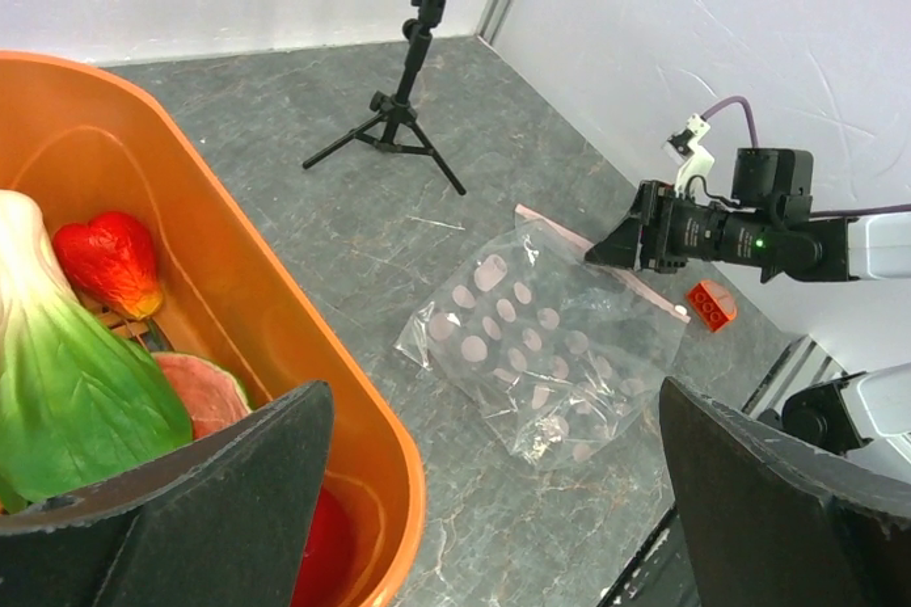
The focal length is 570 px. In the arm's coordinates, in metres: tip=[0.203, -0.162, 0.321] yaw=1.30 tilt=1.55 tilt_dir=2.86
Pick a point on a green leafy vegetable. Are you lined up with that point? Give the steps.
Green leafy vegetable: pixel (76, 409)
Spot straight below the gripper: (337, 584)
Gap right in the image ≈ -0.154 m
Gap up in the image ≈ 0.073 m
Image right, in the arm's axes = (cos(yaw), sin(yaw)) = (cos(1.30), sin(1.30)) = (0.267, 0.964)
Image up, in the arm's axes = (-sin(yaw), cos(yaw)) = (-0.964, 0.267)
Move = gap right * image right + gap up * image up = -0.154 * (0.267, 0.964) + 0.073 * (-0.964, 0.267) = (-0.111, -0.129) m
New position = tip + move = (0.203, -0.162) + (-0.111, -0.129) = (0.092, -0.291) m
Distance to move = sqrt((-0.111)^2 + (-0.129)^2) = 0.170 m
Lined up (within 0.02 m)? 0.170 >= 0.02, so no
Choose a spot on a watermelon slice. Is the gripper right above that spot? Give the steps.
Watermelon slice: pixel (207, 387)
Spot straight below the gripper: (337, 584)
Gap right in the image ≈ -0.101 m
Gap up in the image ≈ 0.119 m
Image right, in the arm's axes = (cos(yaw), sin(yaw)) = (cos(1.30), sin(1.30)) = (0.267, 0.964)
Image up, in the arm's axes = (-sin(yaw), cos(yaw)) = (-0.964, 0.267)
Move = gap right * image right + gap up * image up = -0.101 * (0.267, 0.964) + 0.119 * (-0.964, 0.267) = (-0.142, -0.066) m
New position = tip + move = (0.203, -0.162) + (-0.142, -0.066) = (0.061, -0.228) m
Distance to move = sqrt((-0.142)^2 + (-0.066)^2) = 0.157 m
Lined up (within 0.02 m)? 0.157 >= 0.02, so no
